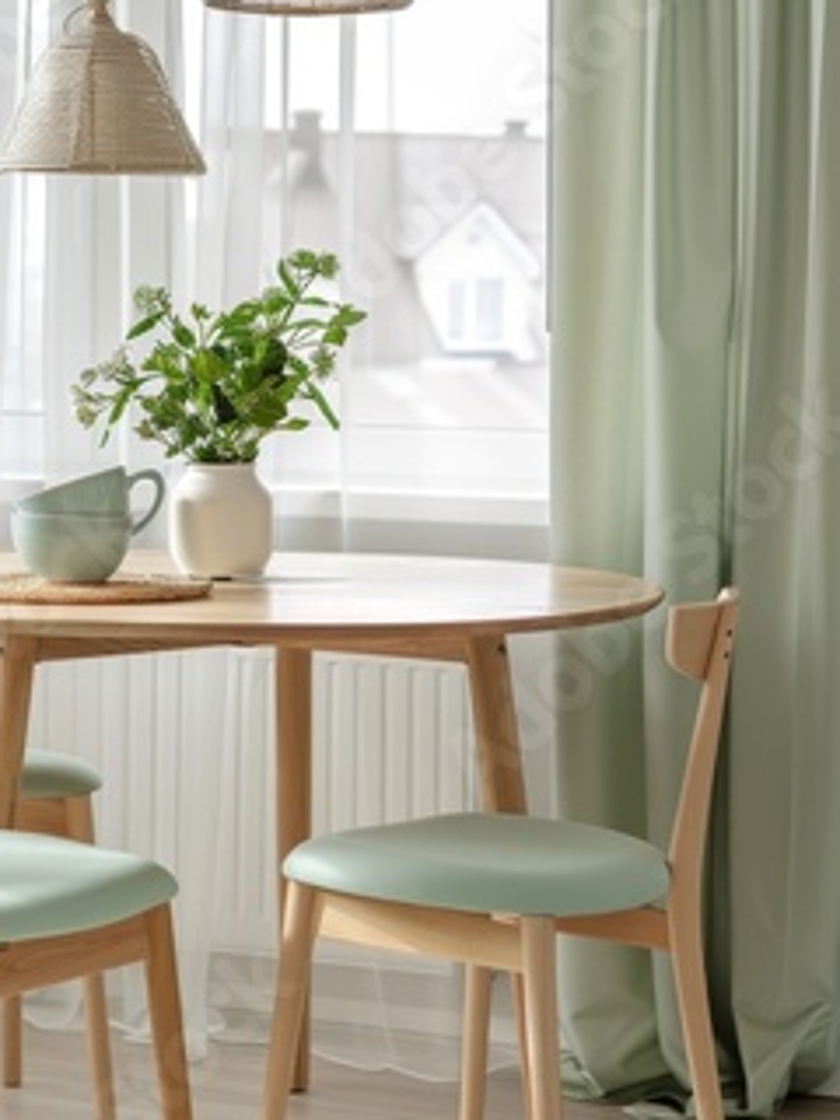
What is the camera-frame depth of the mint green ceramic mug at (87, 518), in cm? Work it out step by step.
Opposite edges: (13, 540), (165, 495)
Physical size parallel to the image plane ~ 18.9 cm
Apparent size = sqrt((165 - 13)**2 + (540 - 495)**2) = 159 px
Focal length ~ 2570 px
Distance from the camera = focal length * physical size / apparent size = 2570 * 18.9 / 159 = 305.5 cm
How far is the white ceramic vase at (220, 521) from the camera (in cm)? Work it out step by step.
Opposite edges: (218, 463), (218, 580)
Physical size parallel to the image plane ~ 14.7 cm
Apparent size = 580 - 463 = 117 px
Distance from the camera = focal length * physical size / apparent size = 2570 * 14.7 / 117 = 322.9 cm
